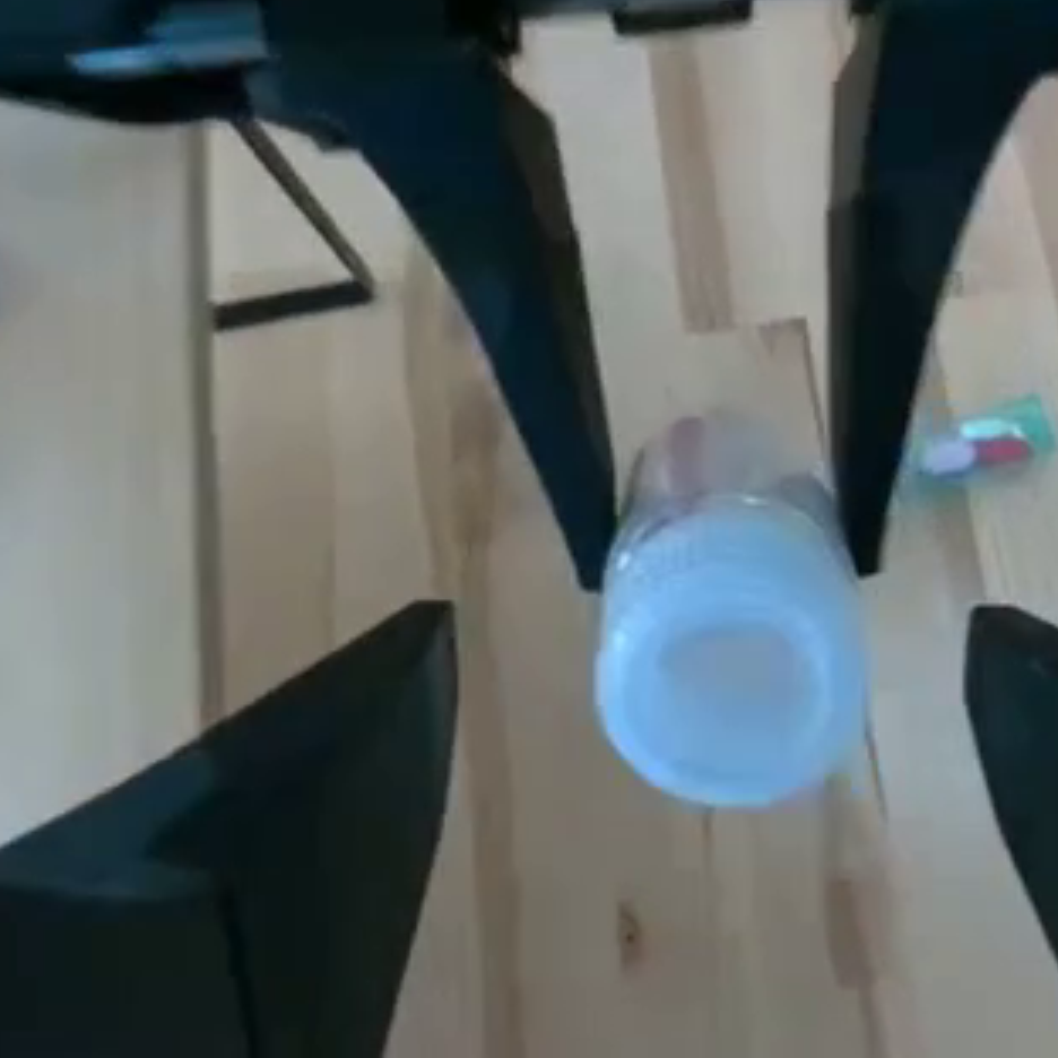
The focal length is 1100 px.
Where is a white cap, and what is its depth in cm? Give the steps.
Position in the image: (730, 629)
Edge pixels: (729, 506), (729, 805)
Size in pixels = 805 - 506 = 299 px
Real size ~ 3.5 cm
Depth = focal length * real size / size in pixels = 1100 * 3.5 / 299 = 12.9 cm
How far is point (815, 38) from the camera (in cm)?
42.2
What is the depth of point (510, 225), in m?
0.137
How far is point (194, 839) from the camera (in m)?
0.062
